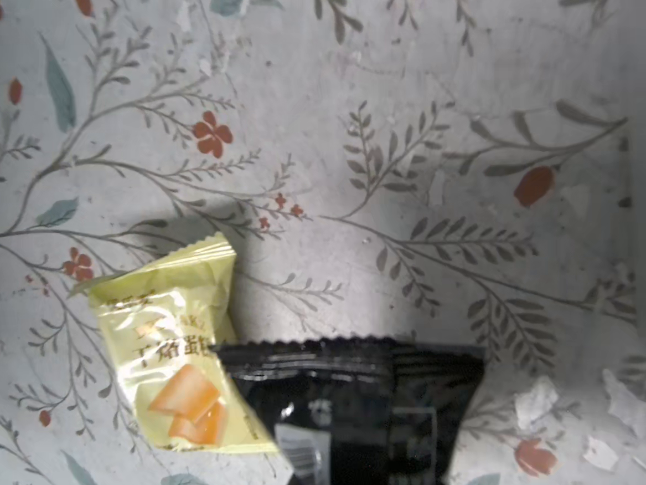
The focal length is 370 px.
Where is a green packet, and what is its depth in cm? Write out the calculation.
Position in the image: (158, 306)
Endpoints: (152, 262), (223, 452)
Size in pixels = sqrt((223 - 152)**2 + (452 - 262)**2) = 203 px
True size ~ 7.0 cm
Depth = focal length * true size / size in pixels = 370 * 7.0 / 203 = 12.8 cm
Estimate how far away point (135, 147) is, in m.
0.13
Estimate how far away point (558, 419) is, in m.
0.11
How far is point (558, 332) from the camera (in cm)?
10.7
